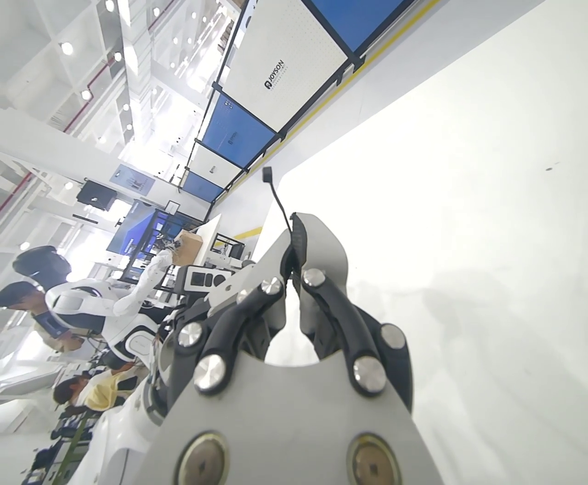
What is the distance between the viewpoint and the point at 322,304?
3.15 inches

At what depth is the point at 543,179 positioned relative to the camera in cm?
17.0

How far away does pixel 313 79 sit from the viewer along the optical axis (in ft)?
7.250

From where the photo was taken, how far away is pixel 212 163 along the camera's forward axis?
3800 mm

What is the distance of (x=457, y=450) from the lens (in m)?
0.149

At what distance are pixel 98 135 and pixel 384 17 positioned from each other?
5.214 meters

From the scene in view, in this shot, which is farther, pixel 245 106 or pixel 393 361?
pixel 245 106

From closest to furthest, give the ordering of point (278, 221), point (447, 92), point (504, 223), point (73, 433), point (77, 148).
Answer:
point (504, 223) → point (447, 92) → point (278, 221) → point (73, 433) → point (77, 148)

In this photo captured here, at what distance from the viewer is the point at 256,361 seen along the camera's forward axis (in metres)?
0.062

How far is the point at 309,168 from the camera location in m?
0.521

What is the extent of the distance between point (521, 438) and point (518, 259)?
119mm

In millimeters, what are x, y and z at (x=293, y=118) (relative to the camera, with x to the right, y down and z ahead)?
(-219, -1420, 2663)

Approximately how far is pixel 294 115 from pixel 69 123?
415.9 cm

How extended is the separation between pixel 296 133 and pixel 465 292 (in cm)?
285.9

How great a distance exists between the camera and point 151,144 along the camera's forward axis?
4356 millimetres

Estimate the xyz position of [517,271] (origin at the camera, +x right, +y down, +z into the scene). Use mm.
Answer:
(163, 35, 162)

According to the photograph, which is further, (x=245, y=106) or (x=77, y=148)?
(x=77, y=148)

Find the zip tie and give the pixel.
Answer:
[278, 202]
